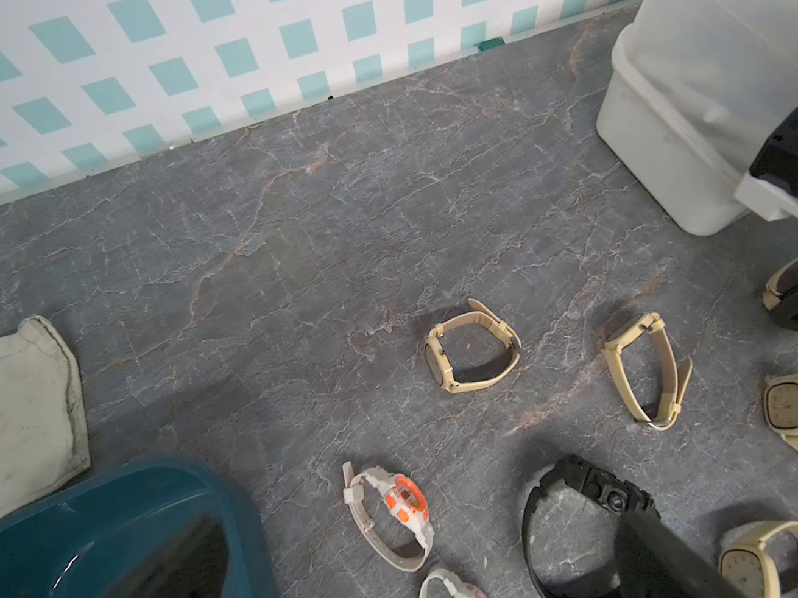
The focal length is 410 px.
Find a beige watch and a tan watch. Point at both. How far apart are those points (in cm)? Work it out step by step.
Beige watch: at (482, 316), depth: about 30.2 cm
Tan watch: at (649, 324), depth: about 27.5 cm
Difference across the image: about 10.7 cm
Depth difference = 30.2 - 27.5 = 2.7 cm
Distance = sqrt(difference across the image^2 + depth difference^2) = sqrt(10.7^2 + 2.7^2) = 11.0 cm
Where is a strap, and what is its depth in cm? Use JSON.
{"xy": [616, 496], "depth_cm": 22.1}
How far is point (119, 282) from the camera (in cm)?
34.6
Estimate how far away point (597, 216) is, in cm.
34.5
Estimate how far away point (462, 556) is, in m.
0.260
